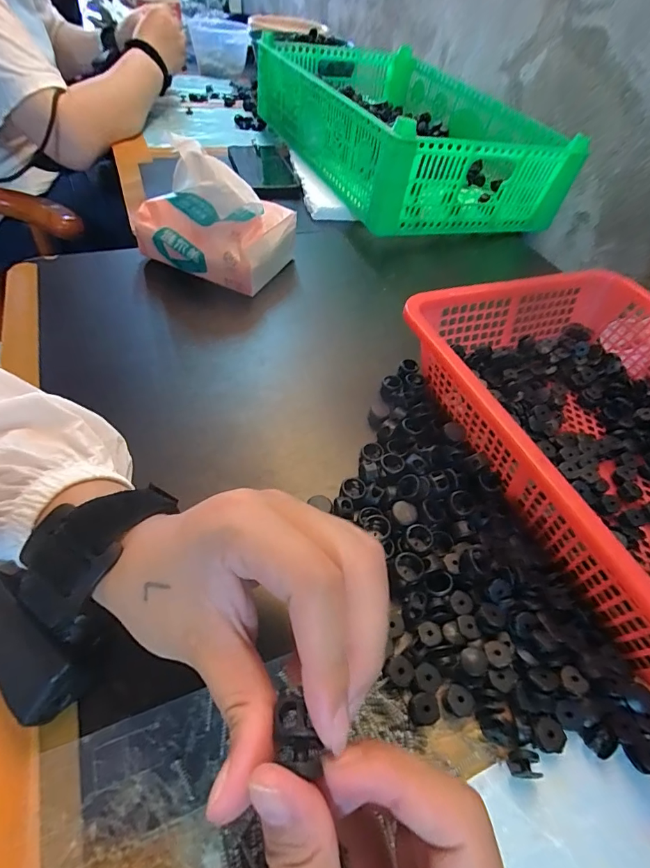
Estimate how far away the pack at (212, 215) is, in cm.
41.3
